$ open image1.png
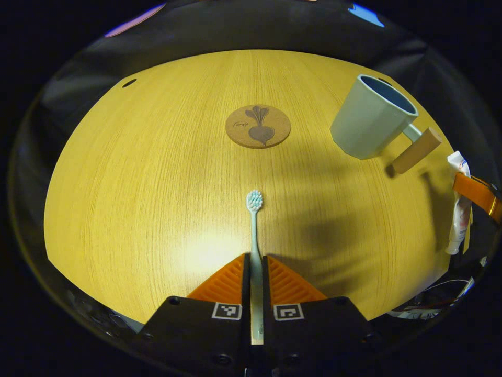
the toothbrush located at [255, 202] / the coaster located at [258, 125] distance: 0.110 meters
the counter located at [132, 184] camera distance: 0.165 meters
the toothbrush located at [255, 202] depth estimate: 0.153 meters
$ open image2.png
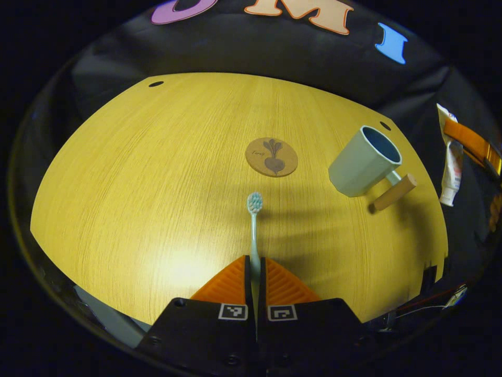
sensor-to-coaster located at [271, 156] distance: 0.243 meters
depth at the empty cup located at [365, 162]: 0.168 meters
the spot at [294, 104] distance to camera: 0.375 meters
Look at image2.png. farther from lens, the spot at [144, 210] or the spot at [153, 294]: The spot at [144, 210]
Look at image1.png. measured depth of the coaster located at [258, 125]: 0.193 meters
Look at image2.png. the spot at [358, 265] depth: 0.163 meters
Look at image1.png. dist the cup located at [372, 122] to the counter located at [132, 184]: 0.274 meters
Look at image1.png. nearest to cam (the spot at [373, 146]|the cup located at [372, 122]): The cup located at [372, 122]
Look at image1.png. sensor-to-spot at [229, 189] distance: 0.160 meters
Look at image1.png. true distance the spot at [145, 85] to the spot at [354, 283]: 0.578 meters
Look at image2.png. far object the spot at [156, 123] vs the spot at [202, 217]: The spot at [156, 123]
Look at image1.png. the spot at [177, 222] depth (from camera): 0.147 meters
